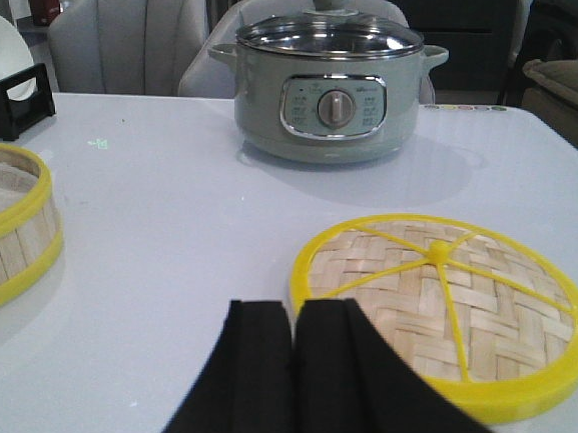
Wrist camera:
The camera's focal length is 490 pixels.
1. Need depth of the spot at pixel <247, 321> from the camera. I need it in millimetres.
104 mm from the camera.
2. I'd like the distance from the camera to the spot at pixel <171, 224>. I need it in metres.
Close to 0.488 m.
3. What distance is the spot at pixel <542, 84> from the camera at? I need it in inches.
Its depth is about 59.0 in.
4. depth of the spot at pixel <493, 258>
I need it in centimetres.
The camera is 39.1 cm from the spot at pixel <493, 258>.
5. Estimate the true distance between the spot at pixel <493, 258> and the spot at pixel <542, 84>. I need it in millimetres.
I'd say 1335 mm.
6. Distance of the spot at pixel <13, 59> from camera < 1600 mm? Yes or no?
yes
